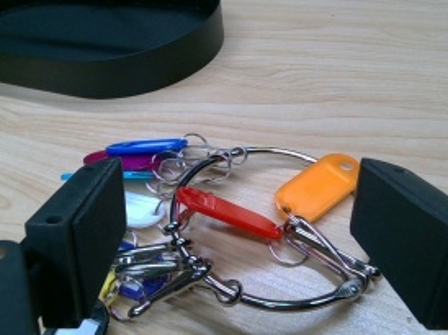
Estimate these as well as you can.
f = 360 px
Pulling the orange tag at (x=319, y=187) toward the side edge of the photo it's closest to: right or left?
right

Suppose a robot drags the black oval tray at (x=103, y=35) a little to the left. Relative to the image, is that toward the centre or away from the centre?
away from the centre

